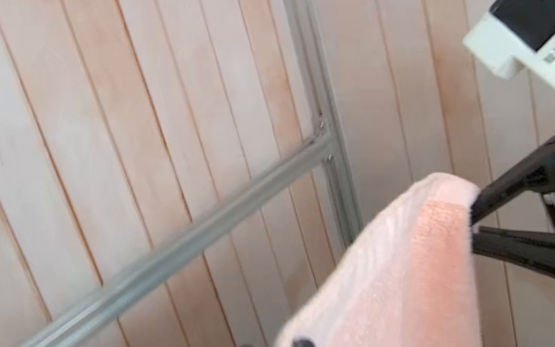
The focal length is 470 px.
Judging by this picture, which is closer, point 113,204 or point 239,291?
point 113,204

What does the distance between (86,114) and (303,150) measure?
35.3 cm

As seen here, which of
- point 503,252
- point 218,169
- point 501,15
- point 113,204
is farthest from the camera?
point 218,169

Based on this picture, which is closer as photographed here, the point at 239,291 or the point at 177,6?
the point at 177,6

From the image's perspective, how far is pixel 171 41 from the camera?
639 mm

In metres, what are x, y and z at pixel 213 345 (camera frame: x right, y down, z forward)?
(-0.095, 0.230, 0.746)

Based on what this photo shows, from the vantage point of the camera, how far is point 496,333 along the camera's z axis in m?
0.816

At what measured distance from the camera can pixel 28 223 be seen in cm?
55.1

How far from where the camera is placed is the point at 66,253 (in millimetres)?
584

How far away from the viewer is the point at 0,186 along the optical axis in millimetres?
526

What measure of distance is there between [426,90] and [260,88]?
25.5 centimetres

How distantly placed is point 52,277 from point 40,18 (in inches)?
11.05

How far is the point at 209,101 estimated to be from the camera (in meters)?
0.692

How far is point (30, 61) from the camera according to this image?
52.8 cm

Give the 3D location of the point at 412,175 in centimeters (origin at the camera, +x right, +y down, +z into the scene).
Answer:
(22.1, -0.1, 78.3)

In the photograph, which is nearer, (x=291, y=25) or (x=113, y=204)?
(x=113, y=204)

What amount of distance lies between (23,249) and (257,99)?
37.1 centimetres

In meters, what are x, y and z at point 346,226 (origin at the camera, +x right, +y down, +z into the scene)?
(0.128, 0.085, 0.902)

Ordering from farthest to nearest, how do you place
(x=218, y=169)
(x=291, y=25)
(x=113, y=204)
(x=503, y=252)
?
1. (x=291, y=25)
2. (x=218, y=169)
3. (x=113, y=204)
4. (x=503, y=252)

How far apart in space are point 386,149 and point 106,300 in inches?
18.53

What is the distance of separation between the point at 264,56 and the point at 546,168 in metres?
0.560

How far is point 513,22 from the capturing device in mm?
227

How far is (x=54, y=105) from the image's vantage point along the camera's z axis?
0.552m
